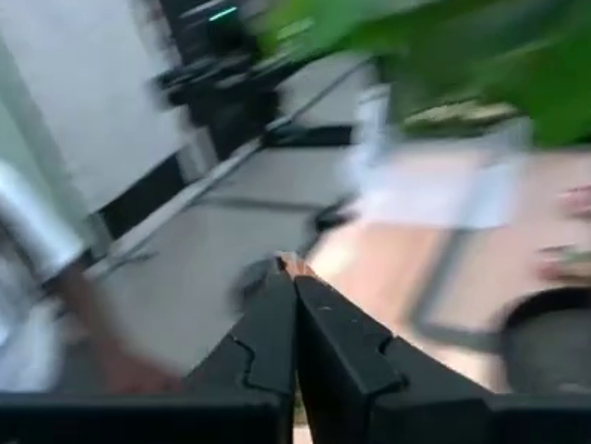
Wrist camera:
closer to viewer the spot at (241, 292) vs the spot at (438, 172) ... spot at (241, 292)
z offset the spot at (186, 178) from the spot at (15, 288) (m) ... 2.345
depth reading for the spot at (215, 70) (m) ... 0.764
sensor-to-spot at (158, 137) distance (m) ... 2.808
